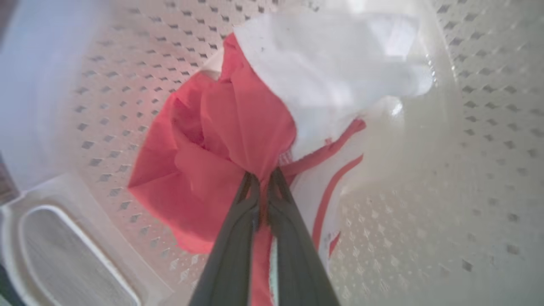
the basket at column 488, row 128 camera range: 17.8 centimeters
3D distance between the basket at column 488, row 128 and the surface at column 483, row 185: 5.9 centimeters
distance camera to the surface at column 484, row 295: 23.0 centimeters
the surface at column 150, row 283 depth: 39.3 centimeters
